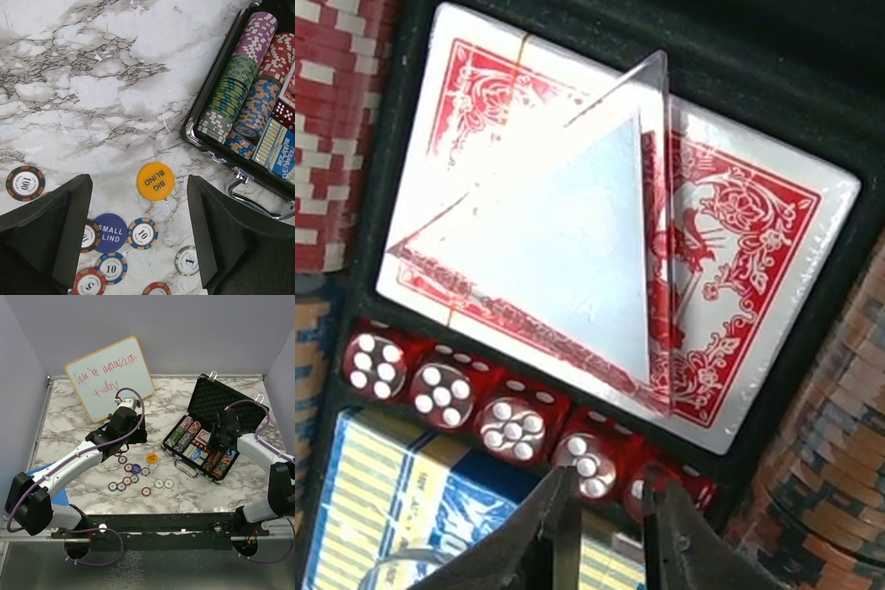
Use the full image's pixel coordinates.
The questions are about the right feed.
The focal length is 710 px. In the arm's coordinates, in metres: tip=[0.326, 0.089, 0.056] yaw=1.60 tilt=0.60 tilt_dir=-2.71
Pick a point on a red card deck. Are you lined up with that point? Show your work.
Red card deck: pixel (754, 236)
Where the gripper would land if it went straight down: (634, 465)
Error right in the picture ≈ 0.026 m
Error up in the picture ≈ 0.052 m
Picture right, in the arm's axes = (cos(yaw), sin(yaw)) = (cos(1.60), sin(1.60)) = (-0.029, 1.000)
Picture up, in the arm's axes = (-sin(yaw), cos(yaw)) = (-1.000, -0.029)
Move = error right · picture right + error up · picture up = 0.026 · (-0.029, 1.000) + 0.052 · (-1.000, -0.029) = (-0.053, 0.024) m
New position = tip + move = (0.326, 0.089) + (-0.053, 0.024) = (0.273, 0.113) m
Length of the move = √((-0.053)² + 0.024²) = 0.058 m
Lined up (within 0.02 m)? 0.058 ≥ 0.02, so no
